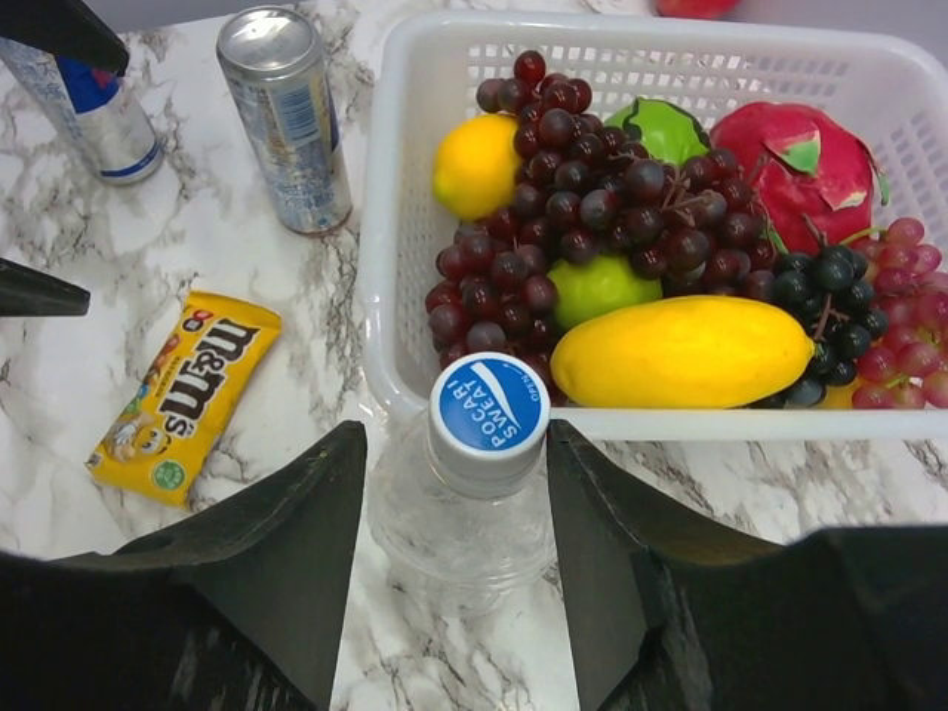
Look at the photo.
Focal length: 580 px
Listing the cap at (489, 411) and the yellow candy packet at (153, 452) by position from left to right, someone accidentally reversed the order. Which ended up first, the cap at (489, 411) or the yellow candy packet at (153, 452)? the cap
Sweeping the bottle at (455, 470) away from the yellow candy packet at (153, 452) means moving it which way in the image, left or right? right
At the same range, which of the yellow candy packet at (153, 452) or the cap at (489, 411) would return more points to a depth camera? the yellow candy packet
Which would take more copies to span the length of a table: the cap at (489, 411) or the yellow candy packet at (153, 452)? the cap
